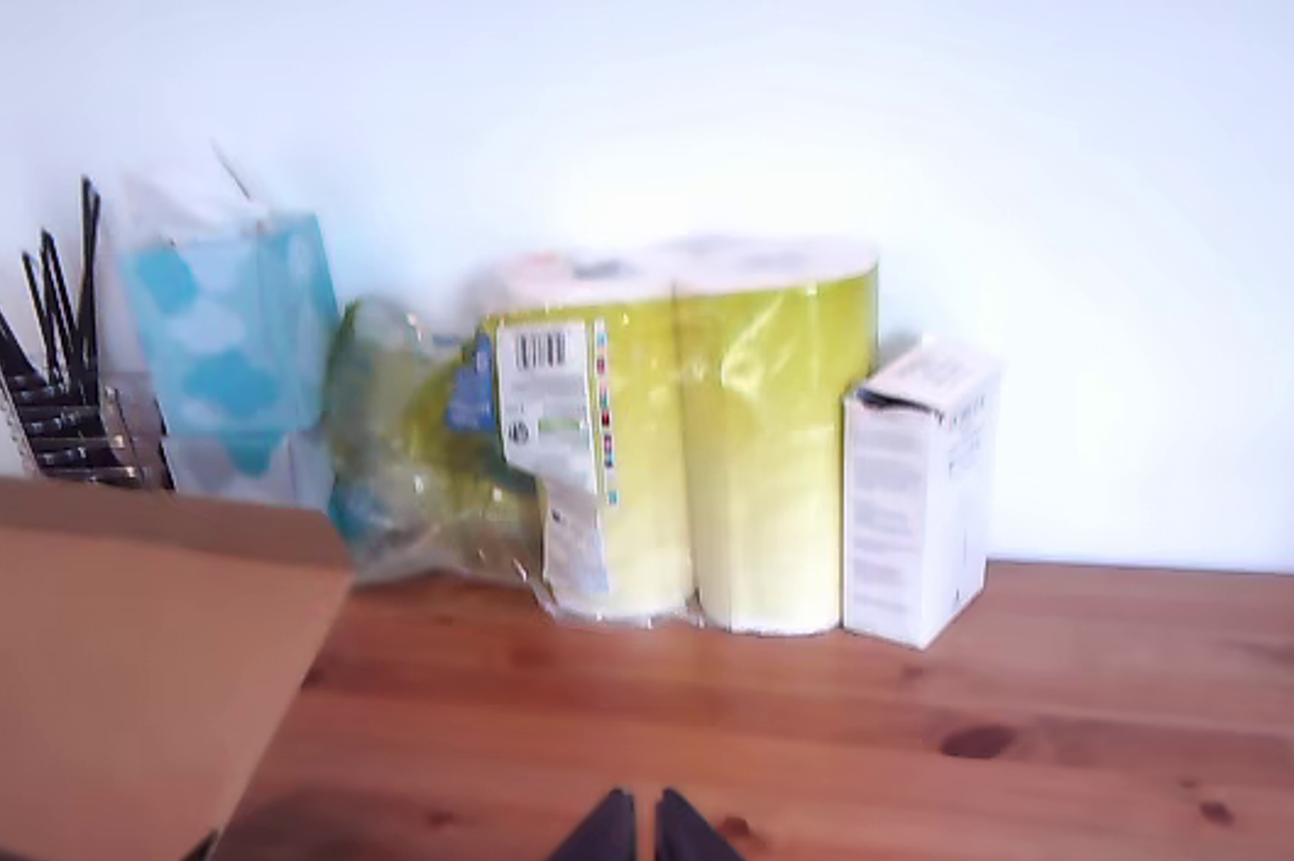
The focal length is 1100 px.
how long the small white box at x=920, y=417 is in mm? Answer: 177
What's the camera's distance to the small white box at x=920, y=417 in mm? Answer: 595
